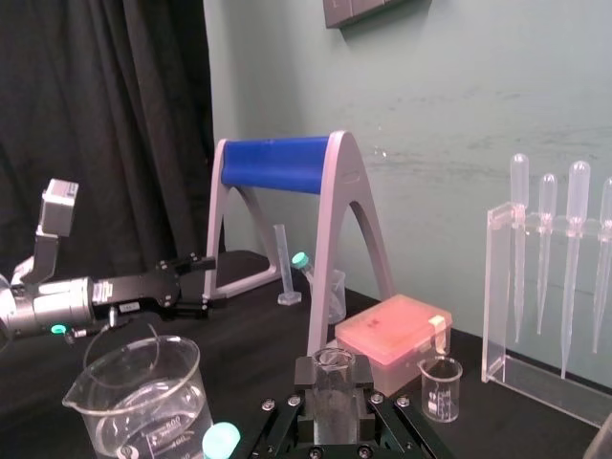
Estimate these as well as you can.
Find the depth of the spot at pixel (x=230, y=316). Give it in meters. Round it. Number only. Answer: 0.61
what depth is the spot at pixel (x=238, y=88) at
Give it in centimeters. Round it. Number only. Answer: 127
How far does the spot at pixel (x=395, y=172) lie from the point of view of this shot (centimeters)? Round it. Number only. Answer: 85
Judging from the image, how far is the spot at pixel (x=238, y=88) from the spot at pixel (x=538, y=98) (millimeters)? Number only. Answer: 952
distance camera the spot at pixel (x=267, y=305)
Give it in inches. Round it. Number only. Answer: 25
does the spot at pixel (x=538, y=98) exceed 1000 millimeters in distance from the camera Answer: No
